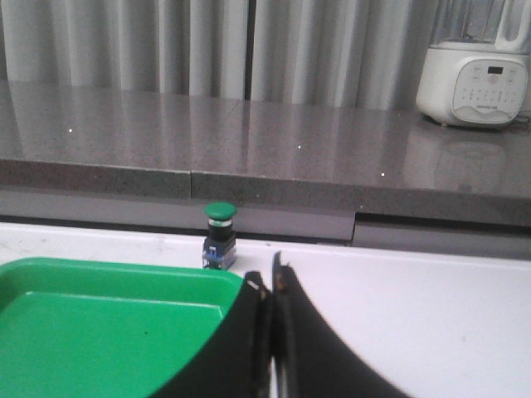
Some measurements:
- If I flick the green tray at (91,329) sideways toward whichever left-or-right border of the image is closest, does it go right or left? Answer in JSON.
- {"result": "left"}
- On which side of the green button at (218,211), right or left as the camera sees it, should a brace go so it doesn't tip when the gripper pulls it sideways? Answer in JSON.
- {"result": "right"}
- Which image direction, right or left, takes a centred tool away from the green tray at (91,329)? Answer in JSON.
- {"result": "right"}
